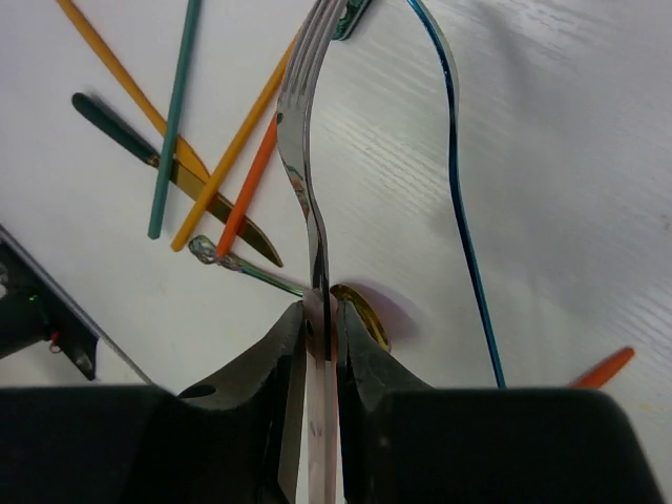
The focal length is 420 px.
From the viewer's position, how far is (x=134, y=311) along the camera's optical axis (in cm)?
37.1

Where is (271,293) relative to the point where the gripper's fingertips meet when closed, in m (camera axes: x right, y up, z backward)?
(-0.037, -0.005, -0.111)

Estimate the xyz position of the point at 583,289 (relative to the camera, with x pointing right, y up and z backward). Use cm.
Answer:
(9.5, -1.3, -15.9)

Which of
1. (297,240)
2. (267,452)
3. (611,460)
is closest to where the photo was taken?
(611,460)

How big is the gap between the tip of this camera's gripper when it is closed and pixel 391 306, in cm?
7.2

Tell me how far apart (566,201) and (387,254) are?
0.266 feet

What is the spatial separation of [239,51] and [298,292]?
5.20 inches

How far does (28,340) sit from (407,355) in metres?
0.45

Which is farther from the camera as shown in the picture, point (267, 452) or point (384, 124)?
point (384, 124)

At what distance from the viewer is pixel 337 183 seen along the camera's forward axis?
8.04 inches

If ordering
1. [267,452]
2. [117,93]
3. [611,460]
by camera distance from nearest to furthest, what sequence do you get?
[611,460]
[267,452]
[117,93]

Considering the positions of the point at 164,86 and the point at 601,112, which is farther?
the point at 164,86

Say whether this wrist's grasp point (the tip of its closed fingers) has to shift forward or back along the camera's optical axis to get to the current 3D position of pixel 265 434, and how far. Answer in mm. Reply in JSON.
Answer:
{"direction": "back", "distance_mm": 90}

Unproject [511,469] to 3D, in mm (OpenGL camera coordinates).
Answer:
(13, -16, -30)

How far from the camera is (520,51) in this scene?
14.3cm

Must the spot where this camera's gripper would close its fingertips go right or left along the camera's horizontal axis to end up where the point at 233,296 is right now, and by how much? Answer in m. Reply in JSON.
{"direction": "left", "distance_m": 0.066}

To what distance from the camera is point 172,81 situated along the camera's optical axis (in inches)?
9.49

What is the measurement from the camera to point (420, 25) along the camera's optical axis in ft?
0.52

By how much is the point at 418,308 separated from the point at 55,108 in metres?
0.32

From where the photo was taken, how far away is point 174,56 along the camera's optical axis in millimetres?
233

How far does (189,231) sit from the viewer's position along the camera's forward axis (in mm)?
277

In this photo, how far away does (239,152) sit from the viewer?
0.763 ft

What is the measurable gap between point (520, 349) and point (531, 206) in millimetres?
65

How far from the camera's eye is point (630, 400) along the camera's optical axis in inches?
6.45

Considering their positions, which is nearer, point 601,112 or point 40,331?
point 601,112

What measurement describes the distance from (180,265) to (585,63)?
0.27 meters

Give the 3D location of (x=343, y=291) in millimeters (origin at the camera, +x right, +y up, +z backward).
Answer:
(3, -19, -214)
